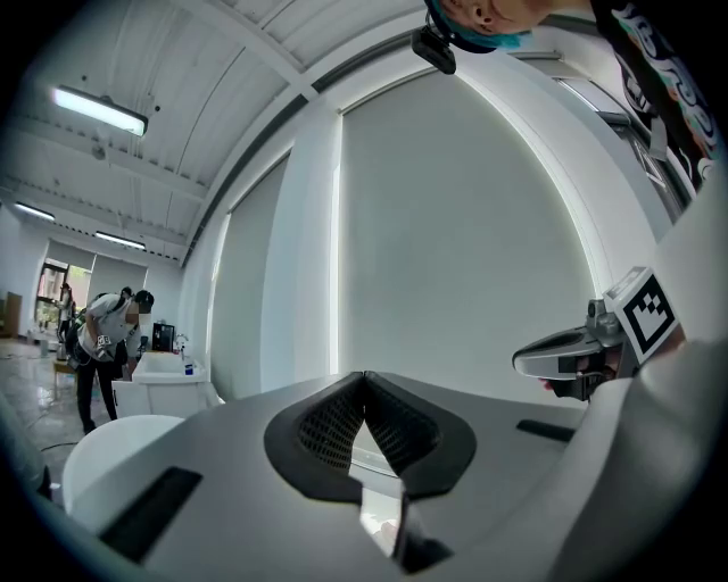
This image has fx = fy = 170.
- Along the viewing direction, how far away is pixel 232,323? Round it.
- 50 inches
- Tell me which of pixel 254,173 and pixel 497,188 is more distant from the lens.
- Pixel 254,173
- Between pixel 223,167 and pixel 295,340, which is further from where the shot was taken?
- Pixel 223,167
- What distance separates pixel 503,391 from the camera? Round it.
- 14 inches
